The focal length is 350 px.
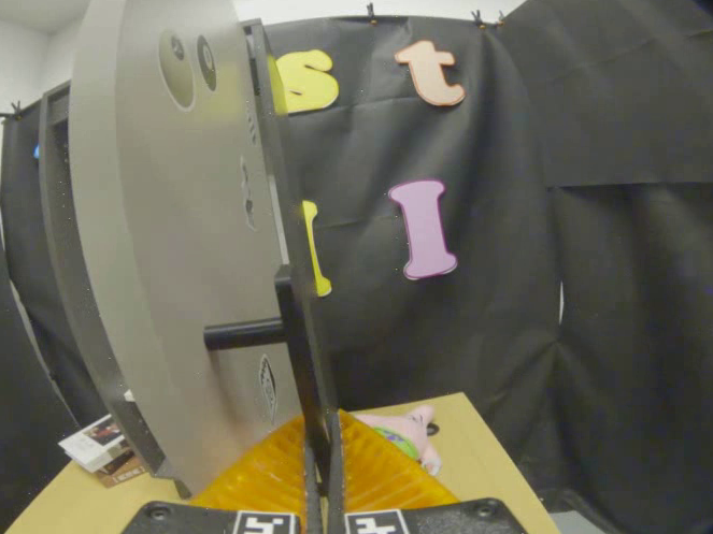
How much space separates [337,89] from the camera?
0.44 metres

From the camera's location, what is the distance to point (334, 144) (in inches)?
18.03

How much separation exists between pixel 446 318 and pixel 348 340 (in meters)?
0.15

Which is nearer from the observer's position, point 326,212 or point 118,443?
point 118,443

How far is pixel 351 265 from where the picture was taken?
1.585 ft

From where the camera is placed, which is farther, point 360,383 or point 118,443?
point 360,383

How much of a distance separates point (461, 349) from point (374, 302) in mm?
163

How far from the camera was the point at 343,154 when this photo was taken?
0.46 metres

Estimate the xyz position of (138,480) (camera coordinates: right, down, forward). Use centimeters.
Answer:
(-24.7, 28.4, 27.6)

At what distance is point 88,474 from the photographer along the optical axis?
271mm

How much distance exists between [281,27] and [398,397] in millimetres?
692

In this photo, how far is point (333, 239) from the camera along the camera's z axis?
47.6 cm

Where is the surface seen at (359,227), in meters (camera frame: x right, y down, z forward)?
(0.005, -0.062, 0.477)

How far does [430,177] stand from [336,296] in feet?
0.76

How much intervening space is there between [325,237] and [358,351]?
7.66 inches

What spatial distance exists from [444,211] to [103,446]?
1.788 ft

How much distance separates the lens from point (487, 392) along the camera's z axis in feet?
1.71

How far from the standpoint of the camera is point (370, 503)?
70 millimetres

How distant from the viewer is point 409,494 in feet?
0.24

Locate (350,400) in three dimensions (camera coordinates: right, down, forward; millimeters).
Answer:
(-6, 236, 510)
